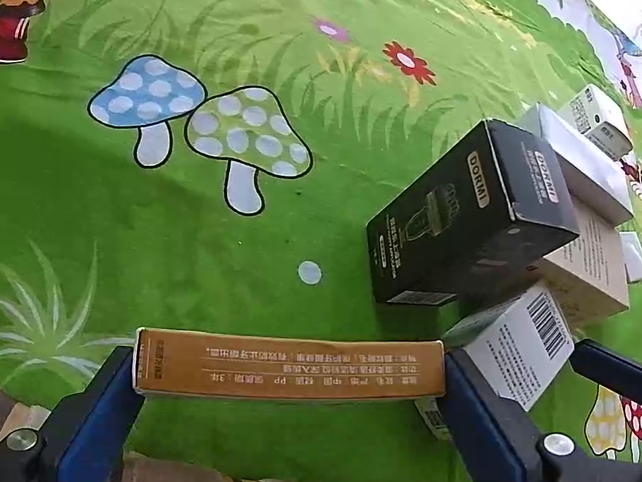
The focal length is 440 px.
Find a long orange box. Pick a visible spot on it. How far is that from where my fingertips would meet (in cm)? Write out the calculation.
Where the fingertips would meet: at (287, 347), depth ~ 13.1 cm
Long orange box: at (288, 368), depth ~ 9.9 cm
Forward = object depth - fingertip depth = 9.9 - 13.1 = -3.2 cm
Right of the fingertips ~ 0.0 cm
Down from the fingertips ~ -0.3 cm
Total distance = sqrt(forward**2 + right**2 + down**2) = sqrt((-3.2)**2 + 0.0**2 + (-0.3)**2) = 3.2 cm
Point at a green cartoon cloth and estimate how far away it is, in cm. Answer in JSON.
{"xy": [154, 27], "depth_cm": 20.1}
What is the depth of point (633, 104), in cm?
45.9
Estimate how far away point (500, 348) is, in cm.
14.8
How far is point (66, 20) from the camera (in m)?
0.184
